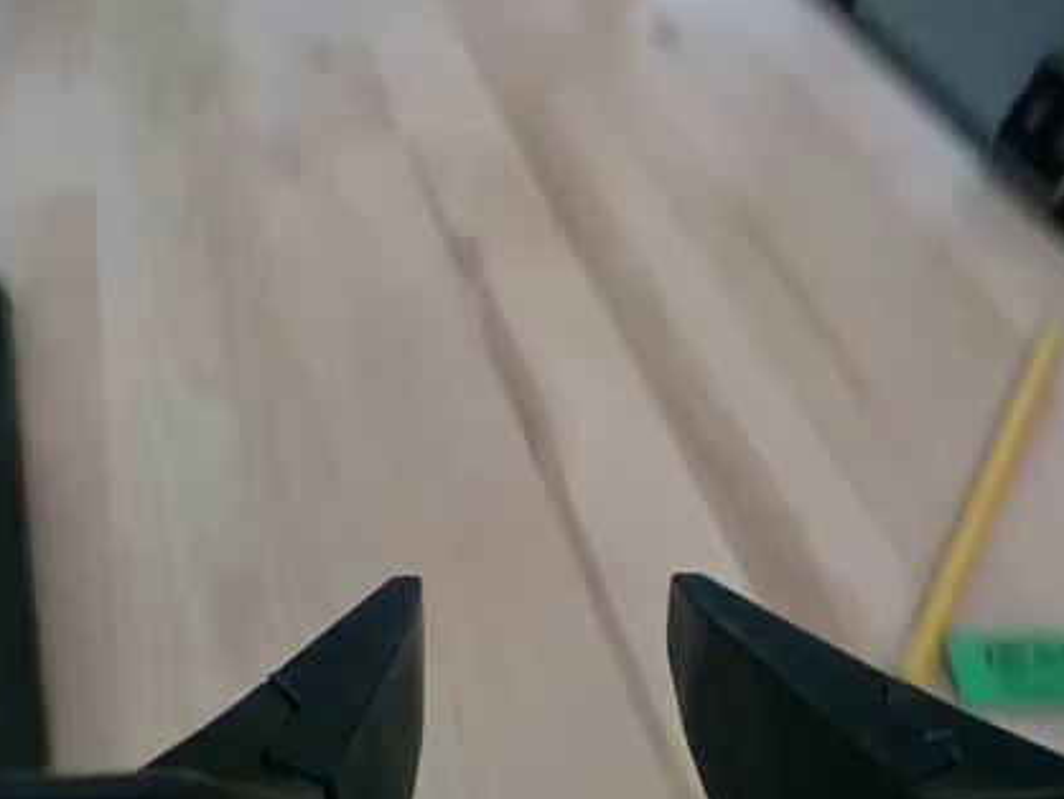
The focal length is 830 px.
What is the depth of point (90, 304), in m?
0.332
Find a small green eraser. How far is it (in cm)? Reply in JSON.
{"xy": [1039, 670], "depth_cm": 22.8}
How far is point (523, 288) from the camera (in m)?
0.326
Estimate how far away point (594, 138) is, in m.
0.377
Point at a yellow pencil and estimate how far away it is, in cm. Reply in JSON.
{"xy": [983, 510], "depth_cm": 26.0}
